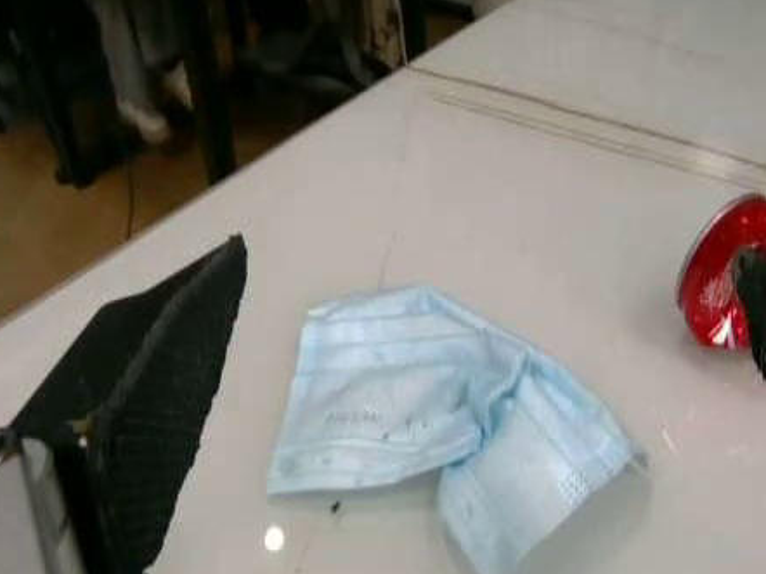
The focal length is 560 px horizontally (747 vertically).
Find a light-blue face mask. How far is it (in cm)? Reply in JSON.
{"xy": [408, 387], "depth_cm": 25.3}
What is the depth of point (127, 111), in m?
1.84
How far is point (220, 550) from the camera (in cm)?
20.5
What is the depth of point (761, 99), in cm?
43.2
